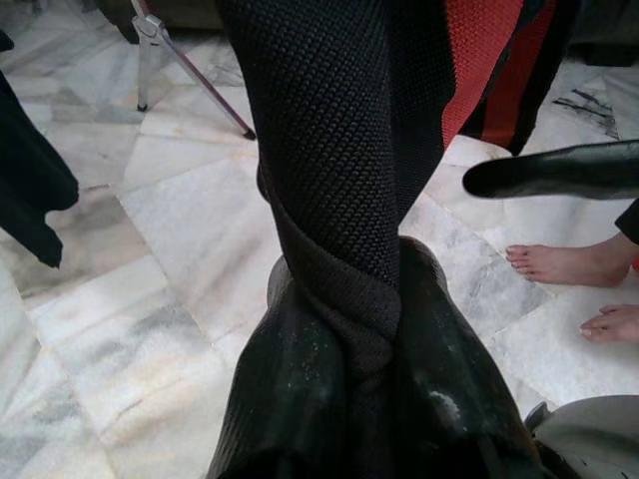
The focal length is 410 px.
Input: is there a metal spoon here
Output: no
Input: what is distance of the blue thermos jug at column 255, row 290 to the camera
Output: no blue thermos jug visible
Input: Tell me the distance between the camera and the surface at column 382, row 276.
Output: about 6.1 cm
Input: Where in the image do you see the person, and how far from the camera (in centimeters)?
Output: column 570, row 263, 87.4 cm
